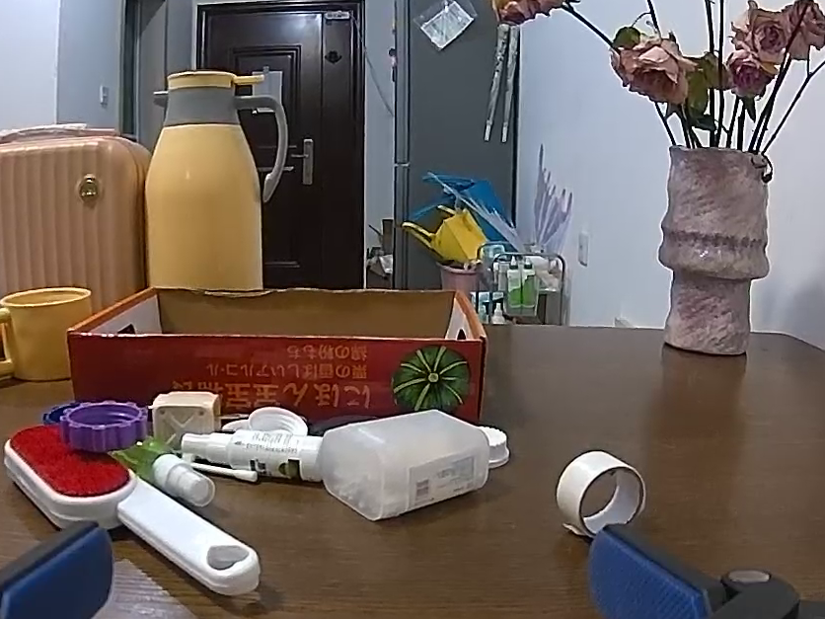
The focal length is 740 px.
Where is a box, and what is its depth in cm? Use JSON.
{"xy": [327, 353], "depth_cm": 54.6}
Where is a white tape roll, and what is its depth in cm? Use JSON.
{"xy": [628, 492], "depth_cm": 38.8}
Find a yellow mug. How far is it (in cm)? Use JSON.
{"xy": [36, 318], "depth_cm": 65.7}
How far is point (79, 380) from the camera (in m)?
0.565
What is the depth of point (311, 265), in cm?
516.2
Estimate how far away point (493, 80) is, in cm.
318.6
